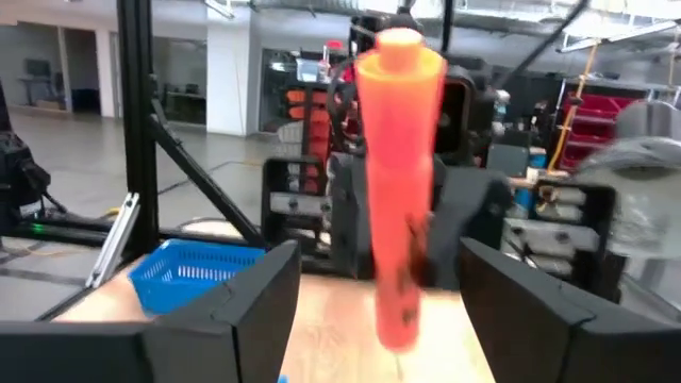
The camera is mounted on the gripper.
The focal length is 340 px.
**Tell me the gap between the fingertips and the orange marker. (in metres) Just the number.**
0.055

